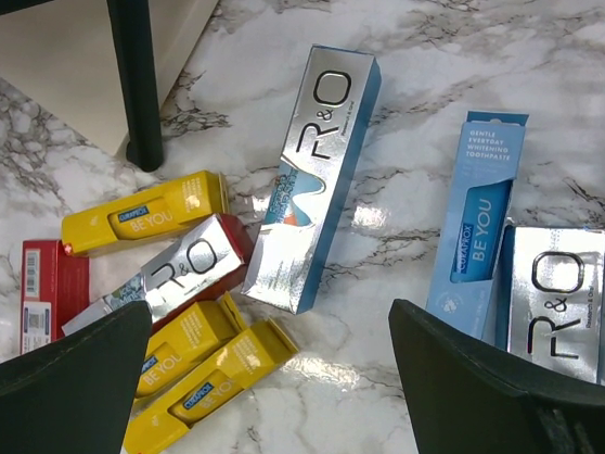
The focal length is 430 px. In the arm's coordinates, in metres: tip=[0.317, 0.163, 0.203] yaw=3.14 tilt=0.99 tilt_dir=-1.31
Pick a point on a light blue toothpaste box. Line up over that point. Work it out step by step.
Light blue toothpaste box: at (340, 84)
Where the gripper would land: (367, 294)
Offset right in the image ≈ -0.005 m
Offset up in the image ≈ 0.144 m
Image right, in the arm's axes = (cos(yaw), sin(yaw)) = (cos(3.14), sin(3.14)) = (-1.000, 0.002)
Image up, in the arm's axes = (-sin(yaw), cos(yaw)) = (-0.002, -1.000)
Move = offset right × image right + offset up × image up = -0.005 × (-1.000, 0.002) + 0.144 × (-0.002, -1.000) = (0.005, -0.144) m
New position = tip + move = (0.317, 0.163) + (0.005, -0.144) = (0.322, 0.019) m
Length of the move = √(0.005² + (-0.144)²) = 0.144 m
Lined up to begin with (within 0.02 m)? 0.144 ≥ 0.02, so no
